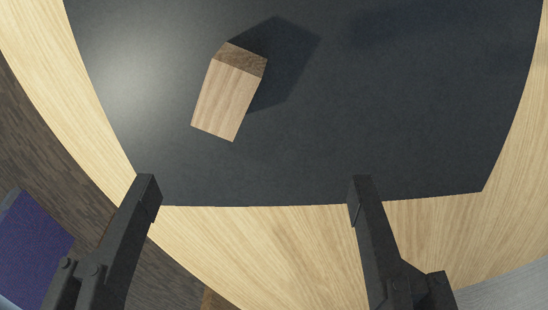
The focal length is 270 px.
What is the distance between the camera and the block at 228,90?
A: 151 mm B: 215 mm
A
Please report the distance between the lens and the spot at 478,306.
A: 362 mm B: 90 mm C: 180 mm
A
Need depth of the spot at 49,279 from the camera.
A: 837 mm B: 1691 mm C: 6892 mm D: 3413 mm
B
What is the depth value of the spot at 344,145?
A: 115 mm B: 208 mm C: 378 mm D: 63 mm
B
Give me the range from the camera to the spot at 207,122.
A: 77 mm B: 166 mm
B
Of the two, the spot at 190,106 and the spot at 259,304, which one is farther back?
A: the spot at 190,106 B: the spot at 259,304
B
